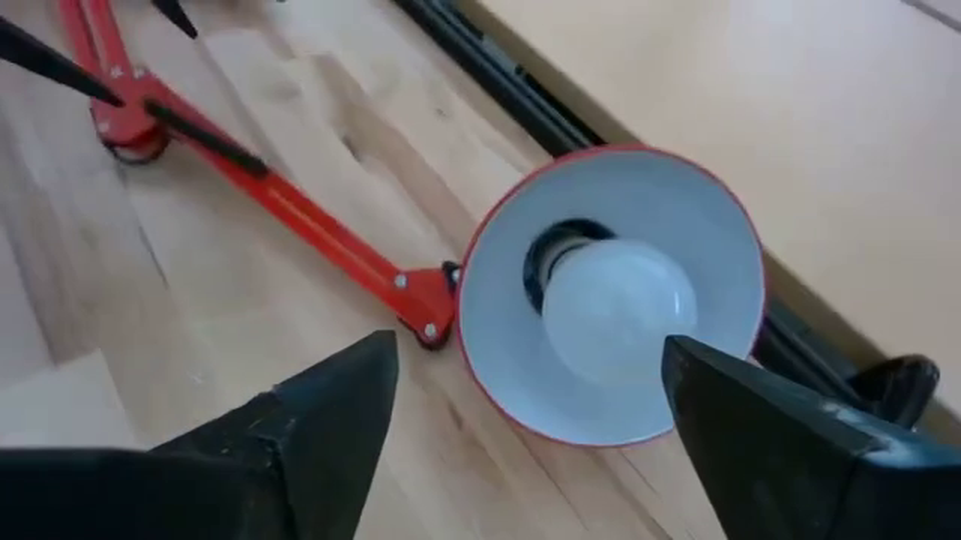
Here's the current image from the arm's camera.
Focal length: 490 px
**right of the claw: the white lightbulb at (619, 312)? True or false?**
true

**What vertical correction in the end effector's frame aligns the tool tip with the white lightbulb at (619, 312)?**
23 millimeters down

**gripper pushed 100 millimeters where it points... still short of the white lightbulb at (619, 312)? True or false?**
false

